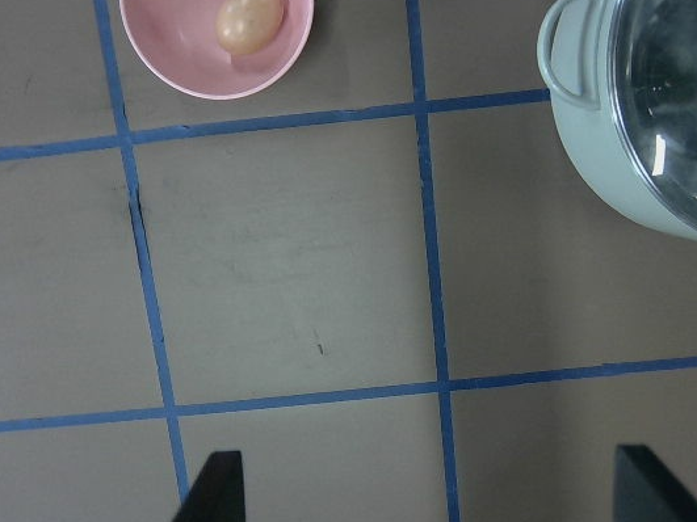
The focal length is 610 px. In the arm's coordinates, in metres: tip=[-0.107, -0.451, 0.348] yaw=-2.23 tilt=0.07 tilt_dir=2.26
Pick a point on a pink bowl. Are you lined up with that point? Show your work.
Pink bowl: pixel (169, 46)
Spot straight below the gripper: (397, 243)
Error right in the picture ≈ -0.168 m
Error up in the picture ≈ 0.155 m
Picture right, in the arm's axes = (cos(yaw), sin(yaw)) = (cos(-2.23), sin(-2.23)) = (-0.612, -0.790)
Picture up, in the arm's axes = (-sin(yaw), cos(yaw)) = (0.790, -0.612)
Move = error right * picture right + error up * picture up = -0.168 * (-0.612, -0.790) + 0.155 * (0.790, -0.612) = (0.225, 0.038) m
Goal = tip + move = (-0.107, -0.451) + (0.225, 0.038) = (0.118, -0.413) m
Distance to move = sqrt(0.225^2 + 0.038^2) = 0.228 m
Lined up (within 0.02 m)? 0.228 >= 0.02, so no
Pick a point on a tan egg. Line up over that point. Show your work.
Tan egg: pixel (251, 17)
Spot straight below the gripper: (397, 243)
Error right in the picture ≈ -0.104 m
Error up in the picture ≈ 0.172 m
Picture right, in the arm's axes = (cos(yaw), sin(yaw)) = (cos(-2.23), sin(-2.23)) = (-0.612, -0.790)
Picture up, in the arm's axes = (-sin(yaw), cos(yaw)) = (0.790, -0.612)
Move = error right * picture right + error up * picture up = -0.104 * (-0.612, -0.790) + 0.172 * (0.790, -0.612) = (0.200, -0.023) m
Goal = tip + move = (-0.107, -0.451) + (0.200, -0.023) = (0.093, -0.474) m
Distance to move = sqrt(0.200^2 + (-0.023)^2) = 0.201 m
Lined up before moving (within 0.02 m)? 0.201 >= 0.02, so no
